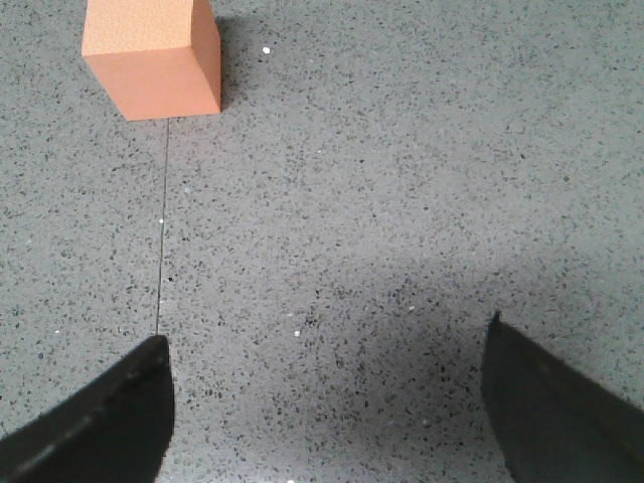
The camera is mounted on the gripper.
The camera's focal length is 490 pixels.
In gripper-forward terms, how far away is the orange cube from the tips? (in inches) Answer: Approximately 7.1 inches
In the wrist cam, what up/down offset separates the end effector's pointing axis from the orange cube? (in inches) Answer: Up 2.6 inches
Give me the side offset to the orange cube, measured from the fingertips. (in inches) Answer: Left 3.6 inches
